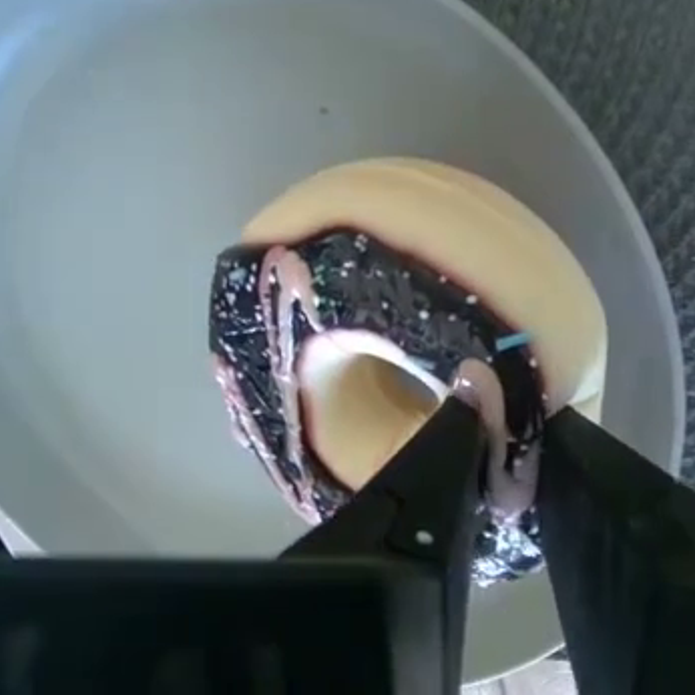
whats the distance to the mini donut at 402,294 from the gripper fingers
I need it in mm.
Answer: The mini donut at 402,294 is 32 millimetres away.
